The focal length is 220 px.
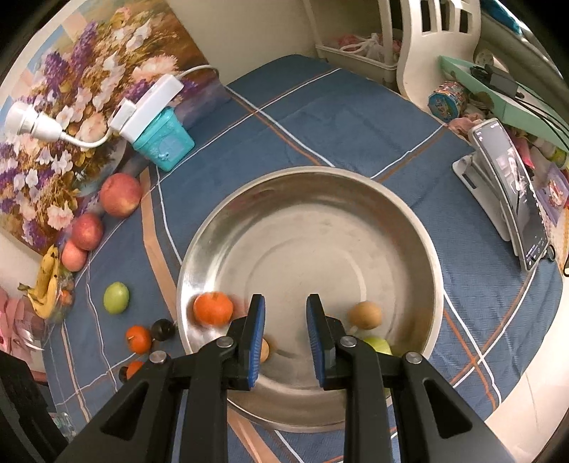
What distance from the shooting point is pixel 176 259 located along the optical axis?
0.242 m

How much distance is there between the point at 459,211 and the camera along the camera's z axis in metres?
0.172

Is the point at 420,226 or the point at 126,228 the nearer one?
the point at 420,226

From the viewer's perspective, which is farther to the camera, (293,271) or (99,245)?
(99,245)

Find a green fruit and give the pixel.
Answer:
[377,344]

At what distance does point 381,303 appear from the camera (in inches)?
6.72

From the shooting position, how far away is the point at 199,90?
0.298 metres

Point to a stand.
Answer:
(481, 194)

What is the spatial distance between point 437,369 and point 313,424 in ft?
0.383

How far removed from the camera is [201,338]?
18.5cm

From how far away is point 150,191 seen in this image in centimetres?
30.9

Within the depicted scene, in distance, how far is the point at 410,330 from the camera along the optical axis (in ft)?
0.479

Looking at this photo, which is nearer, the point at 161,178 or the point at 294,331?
the point at 294,331

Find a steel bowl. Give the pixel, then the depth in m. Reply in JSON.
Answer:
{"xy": [355, 199], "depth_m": 0.189}

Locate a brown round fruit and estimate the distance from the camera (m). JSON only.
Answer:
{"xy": [365, 315], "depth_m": 0.157}

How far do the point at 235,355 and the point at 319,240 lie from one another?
0.149m

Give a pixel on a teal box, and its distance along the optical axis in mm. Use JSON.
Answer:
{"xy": [164, 142], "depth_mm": 269}

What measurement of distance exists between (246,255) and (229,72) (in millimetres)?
414

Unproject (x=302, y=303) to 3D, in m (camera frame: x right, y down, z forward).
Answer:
(0.017, 0.053, 0.191)

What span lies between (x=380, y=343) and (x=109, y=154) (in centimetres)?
48.7

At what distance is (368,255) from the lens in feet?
0.614

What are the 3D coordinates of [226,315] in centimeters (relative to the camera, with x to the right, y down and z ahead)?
(-5.2, 6.4, 18.6)
